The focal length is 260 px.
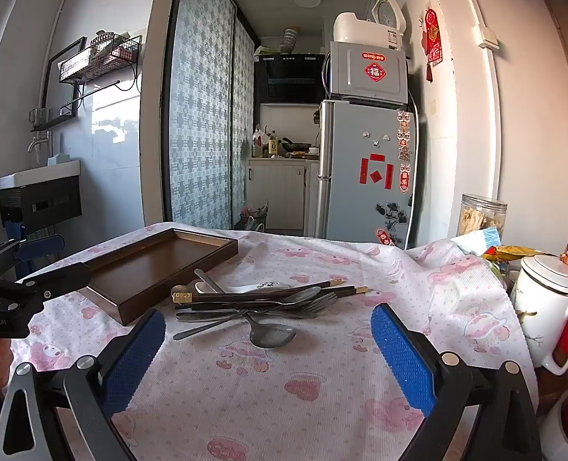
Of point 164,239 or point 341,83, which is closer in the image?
point 164,239

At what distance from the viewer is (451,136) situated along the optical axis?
0.685 metres

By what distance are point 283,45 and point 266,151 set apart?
119.6 cm

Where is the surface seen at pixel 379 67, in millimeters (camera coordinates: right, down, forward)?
(388, -641, 809)

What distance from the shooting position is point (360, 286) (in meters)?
0.375

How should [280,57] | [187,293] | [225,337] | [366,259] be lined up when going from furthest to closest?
[280,57]
[366,259]
[187,293]
[225,337]

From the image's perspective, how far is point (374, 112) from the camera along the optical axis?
0.871m

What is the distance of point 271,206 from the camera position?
7.775 feet

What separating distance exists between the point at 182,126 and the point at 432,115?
1.156 metres

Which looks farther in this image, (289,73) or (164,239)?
(289,73)

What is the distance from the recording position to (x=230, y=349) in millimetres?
237

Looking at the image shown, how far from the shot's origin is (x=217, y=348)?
0.775 ft

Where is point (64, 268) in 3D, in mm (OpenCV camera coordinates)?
(-148, 26, 124)

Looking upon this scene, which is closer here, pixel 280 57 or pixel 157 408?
pixel 157 408

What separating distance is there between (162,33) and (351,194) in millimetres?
1058

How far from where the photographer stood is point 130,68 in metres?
0.688

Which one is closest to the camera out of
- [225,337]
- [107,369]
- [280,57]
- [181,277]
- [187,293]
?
[107,369]

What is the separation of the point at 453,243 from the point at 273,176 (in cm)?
206.0

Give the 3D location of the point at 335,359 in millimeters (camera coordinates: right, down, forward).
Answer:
(53, 128, 227)

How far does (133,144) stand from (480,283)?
1.025 metres

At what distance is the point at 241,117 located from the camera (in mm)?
2117

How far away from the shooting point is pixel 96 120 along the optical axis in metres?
0.770

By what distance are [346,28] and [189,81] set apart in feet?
2.741
